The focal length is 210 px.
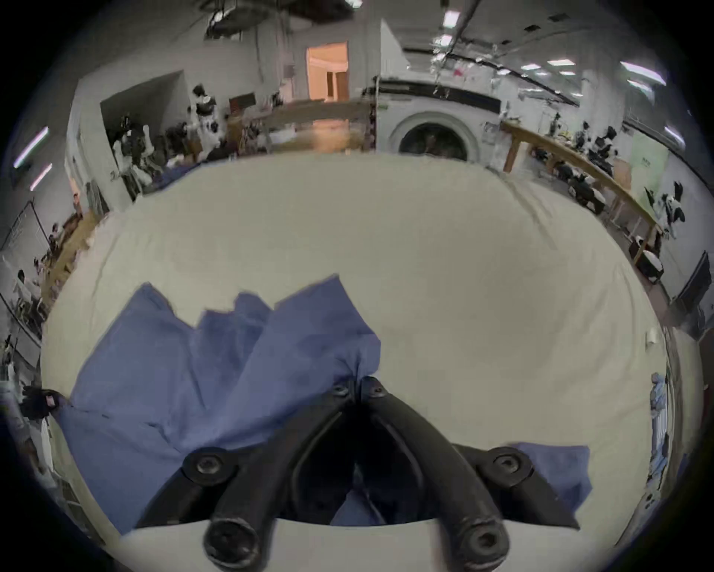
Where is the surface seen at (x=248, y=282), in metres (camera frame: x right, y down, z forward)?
(-0.129, -0.004, 0.232)

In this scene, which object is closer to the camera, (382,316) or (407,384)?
(407,384)

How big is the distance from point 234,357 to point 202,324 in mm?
55

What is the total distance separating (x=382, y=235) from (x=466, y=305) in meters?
0.141

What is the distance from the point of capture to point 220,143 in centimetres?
240.6

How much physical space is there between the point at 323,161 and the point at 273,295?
471 millimetres

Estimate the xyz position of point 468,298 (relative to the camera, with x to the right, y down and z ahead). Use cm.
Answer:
(12.0, 1.3, 20.7)

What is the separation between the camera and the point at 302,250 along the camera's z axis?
0.864 ft

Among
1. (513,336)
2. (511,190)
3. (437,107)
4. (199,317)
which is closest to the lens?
(513,336)

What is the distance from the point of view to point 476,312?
195mm

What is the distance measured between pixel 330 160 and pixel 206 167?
26.53 inches

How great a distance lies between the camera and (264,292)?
221 millimetres

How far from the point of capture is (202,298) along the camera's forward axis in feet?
0.712

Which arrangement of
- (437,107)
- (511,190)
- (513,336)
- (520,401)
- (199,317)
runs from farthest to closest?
(437,107)
(511,190)
(199,317)
(513,336)
(520,401)

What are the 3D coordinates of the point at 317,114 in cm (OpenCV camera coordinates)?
(-22.2, -97.0, 93.2)

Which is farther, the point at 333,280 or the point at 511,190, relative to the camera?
the point at 511,190

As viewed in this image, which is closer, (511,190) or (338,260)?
(338,260)

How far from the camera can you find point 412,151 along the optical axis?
0.902m

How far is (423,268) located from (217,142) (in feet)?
12.673

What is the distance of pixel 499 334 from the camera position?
177mm

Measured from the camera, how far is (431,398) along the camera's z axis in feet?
0.484

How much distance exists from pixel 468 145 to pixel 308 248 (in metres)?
1.001

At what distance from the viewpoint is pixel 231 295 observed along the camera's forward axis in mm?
220
